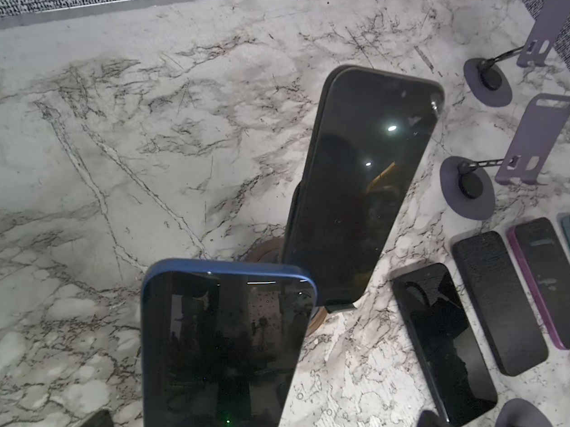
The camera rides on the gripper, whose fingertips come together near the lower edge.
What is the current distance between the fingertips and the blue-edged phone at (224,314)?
3.9 cm.

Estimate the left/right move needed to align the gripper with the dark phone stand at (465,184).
Right 25.3 cm.

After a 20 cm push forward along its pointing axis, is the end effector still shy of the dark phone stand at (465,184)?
Yes.

